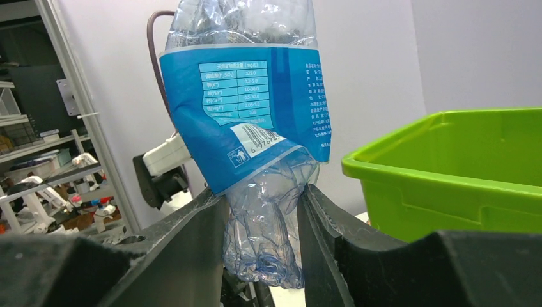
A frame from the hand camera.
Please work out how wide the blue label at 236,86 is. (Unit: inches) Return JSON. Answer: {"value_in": 2.7}
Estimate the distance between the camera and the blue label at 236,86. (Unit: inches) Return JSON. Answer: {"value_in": 4.6}
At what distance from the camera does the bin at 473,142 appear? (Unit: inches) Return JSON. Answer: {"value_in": 19.0}
